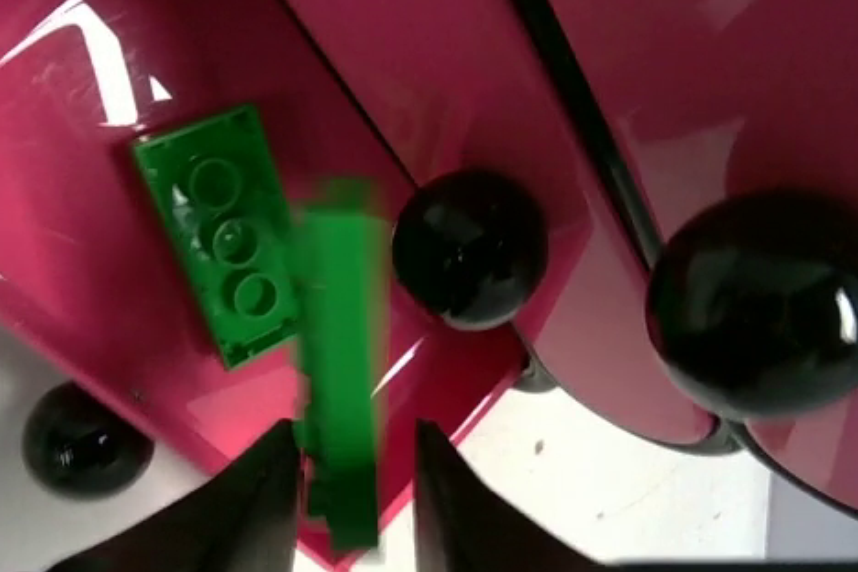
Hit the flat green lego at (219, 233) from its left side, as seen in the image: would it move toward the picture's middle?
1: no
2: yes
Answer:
2
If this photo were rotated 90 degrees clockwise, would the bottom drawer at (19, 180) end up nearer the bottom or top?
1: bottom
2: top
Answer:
2
